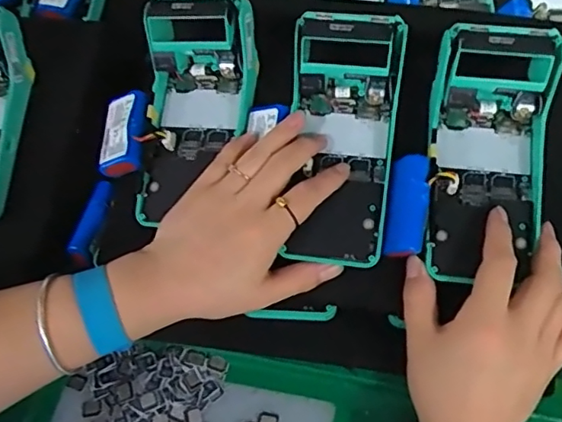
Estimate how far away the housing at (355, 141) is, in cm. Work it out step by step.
Edge pixels: (352, 14), (336, 264)
Physical size ≈ 17.9 cm
Size in pixels = √((352 - 336)² + (264 - 14)²) = 251 px
Focal length ≈ 550 px
Depth = focal length × physical size / size in pixels = 550 × 17.9 / 251 = 39.2 cm
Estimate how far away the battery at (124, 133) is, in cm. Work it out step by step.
Edge pixels: (128, 92), (118, 177)
Physical size ≈ 6.6 cm
Size in pixels = √((128 - 118)² + (177 - 92)²) = 86 px
Depth = focal length × physical size / size in pixels = 550 × 6.6 / 86 = 42.2 cm
